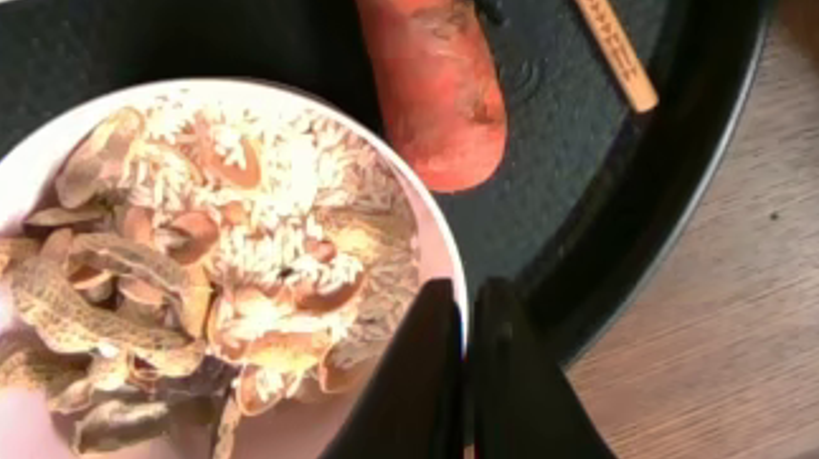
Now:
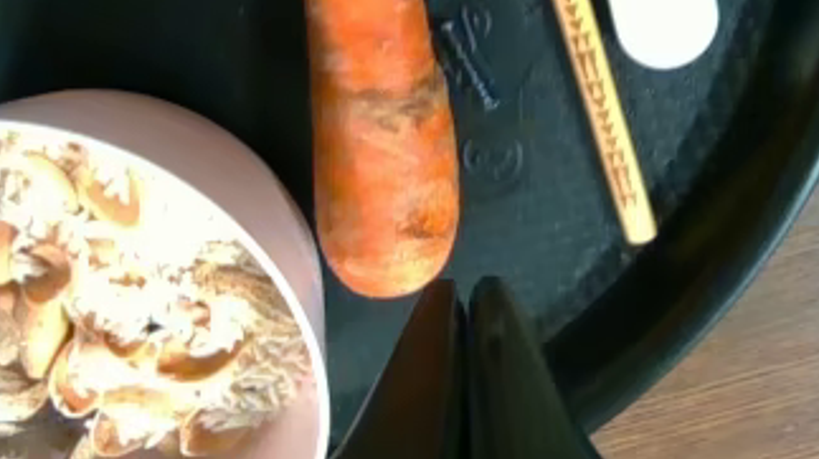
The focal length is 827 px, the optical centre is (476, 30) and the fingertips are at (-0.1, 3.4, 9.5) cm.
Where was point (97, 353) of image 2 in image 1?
[248, 296]
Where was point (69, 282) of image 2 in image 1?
[209, 244]
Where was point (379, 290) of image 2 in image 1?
[460, 181]
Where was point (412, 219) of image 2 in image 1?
[476, 109]
